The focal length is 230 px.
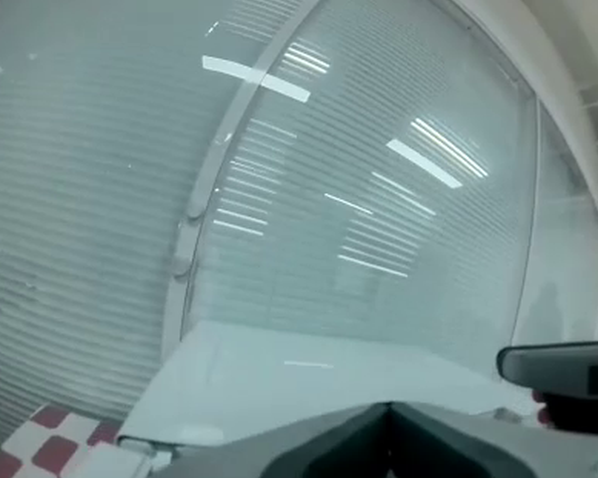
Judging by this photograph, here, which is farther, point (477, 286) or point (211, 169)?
point (477, 286)

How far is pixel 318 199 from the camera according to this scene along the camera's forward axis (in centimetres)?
50.9

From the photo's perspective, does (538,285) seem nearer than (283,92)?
No

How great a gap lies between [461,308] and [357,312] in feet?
1.26

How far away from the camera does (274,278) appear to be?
472mm

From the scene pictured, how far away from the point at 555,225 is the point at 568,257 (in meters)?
0.33

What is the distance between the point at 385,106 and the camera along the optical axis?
571mm

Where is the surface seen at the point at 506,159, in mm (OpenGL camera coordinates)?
(791, 378, -695)

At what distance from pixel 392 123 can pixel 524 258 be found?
2.650ft

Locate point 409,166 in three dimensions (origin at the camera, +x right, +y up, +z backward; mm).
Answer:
(281, 205, -573)

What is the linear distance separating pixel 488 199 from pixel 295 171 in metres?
0.67

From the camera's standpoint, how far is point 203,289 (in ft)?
1.44

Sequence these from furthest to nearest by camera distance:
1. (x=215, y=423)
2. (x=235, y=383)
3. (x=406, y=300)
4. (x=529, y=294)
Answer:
(x=529, y=294), (x=406, y=300), (x=235, y=383), (x=215, y=423)

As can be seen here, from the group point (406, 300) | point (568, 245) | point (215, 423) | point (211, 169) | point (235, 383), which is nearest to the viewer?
point (215, 423)

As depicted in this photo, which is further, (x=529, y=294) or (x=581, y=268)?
(x=581, y=268)

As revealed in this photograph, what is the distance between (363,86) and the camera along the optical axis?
56.0 centimetres

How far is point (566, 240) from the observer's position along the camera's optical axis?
82.6cm

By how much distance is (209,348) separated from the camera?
0.29 meters

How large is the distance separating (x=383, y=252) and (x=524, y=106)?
47.36 inches

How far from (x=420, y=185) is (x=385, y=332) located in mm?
412

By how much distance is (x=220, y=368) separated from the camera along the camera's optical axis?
238 millimetres

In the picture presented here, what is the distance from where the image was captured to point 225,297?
1.464 feet

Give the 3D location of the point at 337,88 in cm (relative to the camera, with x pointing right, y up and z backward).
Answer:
(7.2, 37.1, -54.1)
